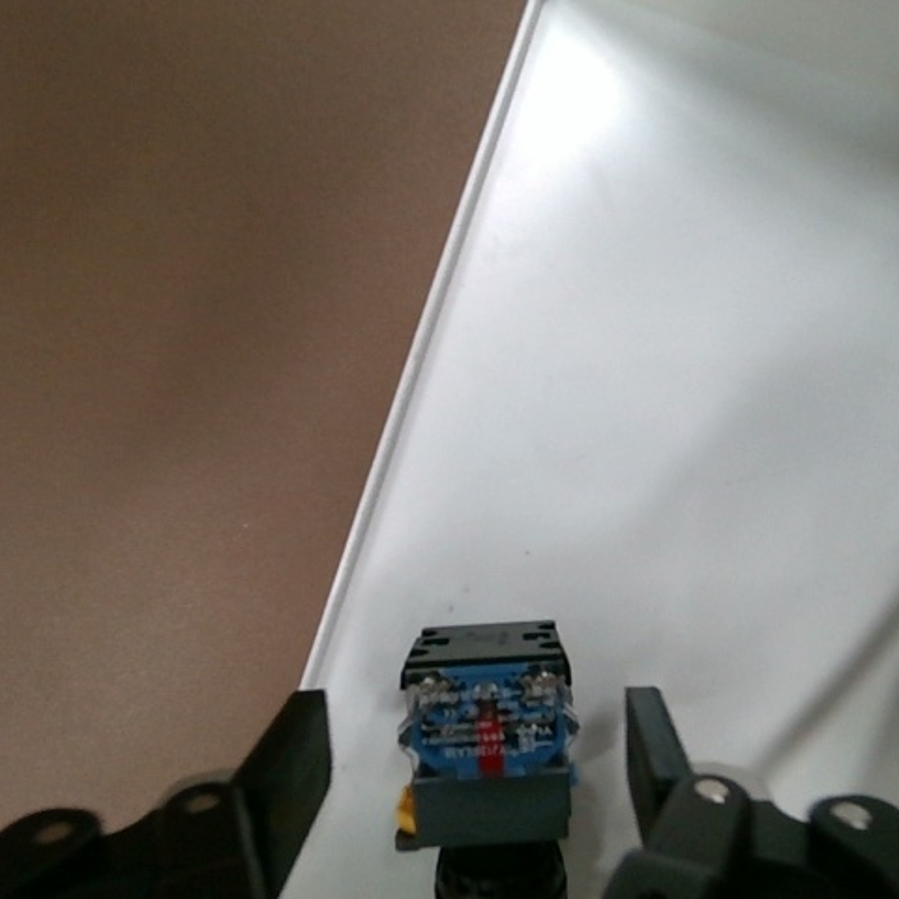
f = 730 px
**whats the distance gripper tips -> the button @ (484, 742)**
0.7 inches

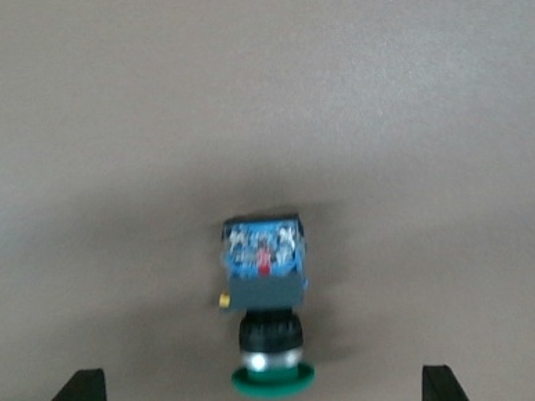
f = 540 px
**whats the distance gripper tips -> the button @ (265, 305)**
2.8 inches

